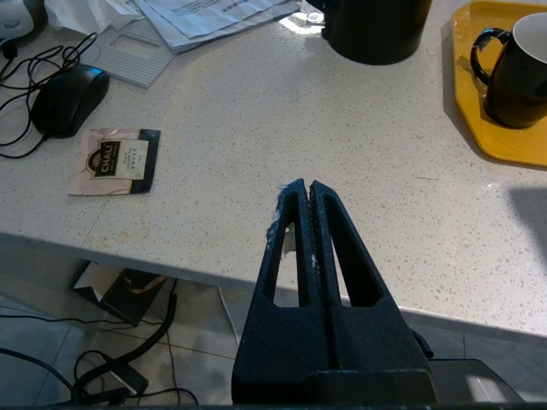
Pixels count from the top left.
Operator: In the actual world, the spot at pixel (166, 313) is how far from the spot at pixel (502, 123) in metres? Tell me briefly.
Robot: Around 1.145 meters, point to point.
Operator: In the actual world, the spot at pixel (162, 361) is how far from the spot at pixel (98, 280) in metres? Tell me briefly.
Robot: Around 0.376 meters, point to point.
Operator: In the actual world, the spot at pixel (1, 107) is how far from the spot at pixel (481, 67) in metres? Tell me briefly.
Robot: Around 0.613 meters, point to point.
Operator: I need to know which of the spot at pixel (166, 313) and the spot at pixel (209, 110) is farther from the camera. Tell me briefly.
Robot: I'd go with the spot at pixel (166, 313).
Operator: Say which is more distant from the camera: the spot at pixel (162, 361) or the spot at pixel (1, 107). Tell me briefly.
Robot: The spot at pixel (162, 361) is further.
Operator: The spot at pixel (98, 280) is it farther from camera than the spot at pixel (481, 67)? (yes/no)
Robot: Yes.
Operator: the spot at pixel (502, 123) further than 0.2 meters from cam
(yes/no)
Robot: Yes.
